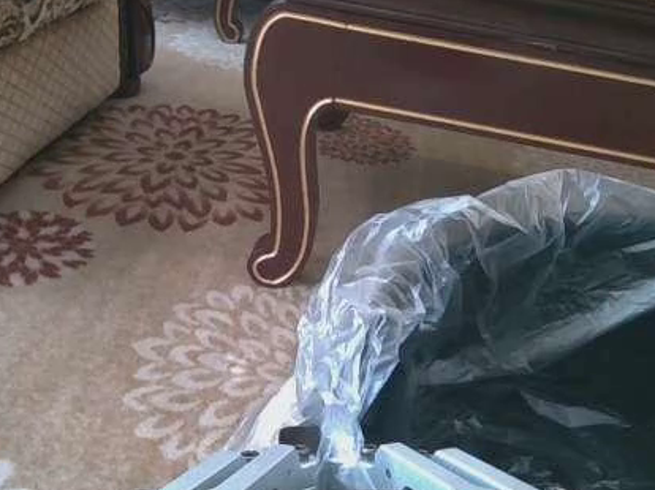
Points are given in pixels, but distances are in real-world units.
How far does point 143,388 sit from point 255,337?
182 millimetres

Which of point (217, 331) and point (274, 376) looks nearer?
point (274, 376)

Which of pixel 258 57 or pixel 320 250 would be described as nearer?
pixel 258 57

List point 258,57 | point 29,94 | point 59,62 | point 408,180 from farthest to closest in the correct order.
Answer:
point 408,180
point 59,62
point 29,94
point 258,57

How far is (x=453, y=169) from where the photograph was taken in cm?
149.2

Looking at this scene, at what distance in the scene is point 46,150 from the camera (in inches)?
49.10

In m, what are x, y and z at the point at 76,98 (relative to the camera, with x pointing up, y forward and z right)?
(0.293, 1.248, -0.504)

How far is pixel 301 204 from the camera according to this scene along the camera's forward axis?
0.915 metres

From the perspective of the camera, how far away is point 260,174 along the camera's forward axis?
1.303 meters

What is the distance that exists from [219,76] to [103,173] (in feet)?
2.175

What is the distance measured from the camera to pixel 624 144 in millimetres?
814

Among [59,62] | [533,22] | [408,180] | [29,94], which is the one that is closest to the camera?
[533,22]

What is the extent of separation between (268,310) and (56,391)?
0.325m

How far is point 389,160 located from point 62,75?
28.50 inches

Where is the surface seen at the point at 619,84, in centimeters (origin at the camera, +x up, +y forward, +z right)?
(19.0, 77.6, 34.7)

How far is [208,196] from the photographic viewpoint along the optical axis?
1.197 metres

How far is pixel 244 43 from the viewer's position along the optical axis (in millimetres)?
2081

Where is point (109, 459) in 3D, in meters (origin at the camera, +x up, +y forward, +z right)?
(-0.239, 0.666, -0.243)

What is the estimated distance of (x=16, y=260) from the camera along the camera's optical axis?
0.937 m

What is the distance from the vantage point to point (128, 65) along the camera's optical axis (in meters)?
1.479

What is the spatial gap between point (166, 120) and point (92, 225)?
1.596 ft

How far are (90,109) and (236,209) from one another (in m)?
0.438

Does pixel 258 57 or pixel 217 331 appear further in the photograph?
pixel 217 331
